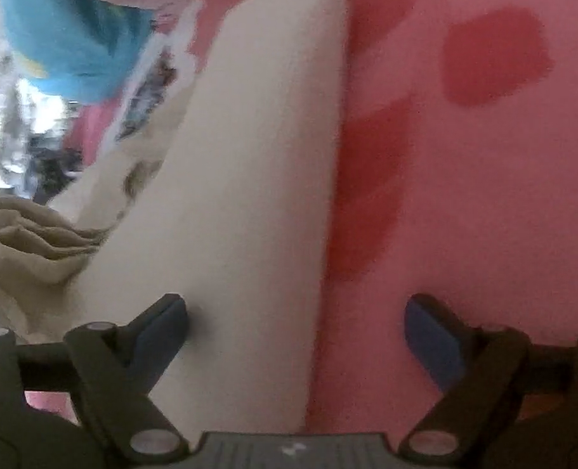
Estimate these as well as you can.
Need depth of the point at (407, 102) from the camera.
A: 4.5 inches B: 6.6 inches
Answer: B
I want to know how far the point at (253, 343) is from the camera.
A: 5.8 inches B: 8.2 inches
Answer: A
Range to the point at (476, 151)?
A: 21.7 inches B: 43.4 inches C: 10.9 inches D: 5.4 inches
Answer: D
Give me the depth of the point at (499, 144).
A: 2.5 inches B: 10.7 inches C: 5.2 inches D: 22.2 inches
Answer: C
